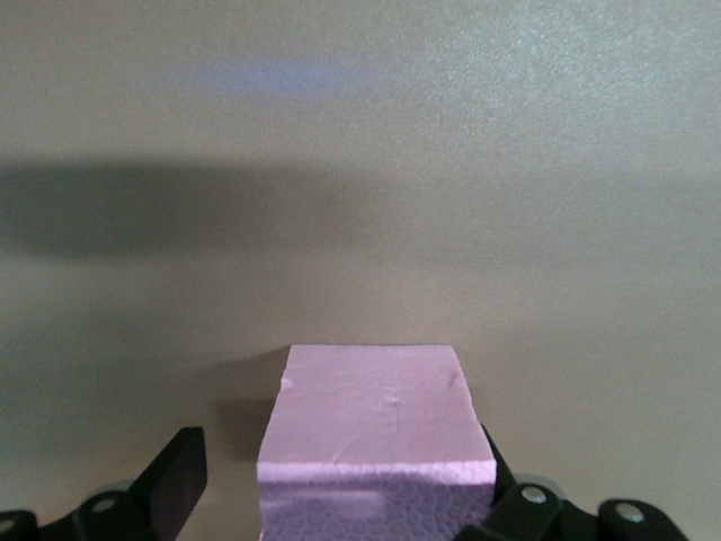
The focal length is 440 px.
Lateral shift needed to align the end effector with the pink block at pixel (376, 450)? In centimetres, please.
right by 1.4 cm
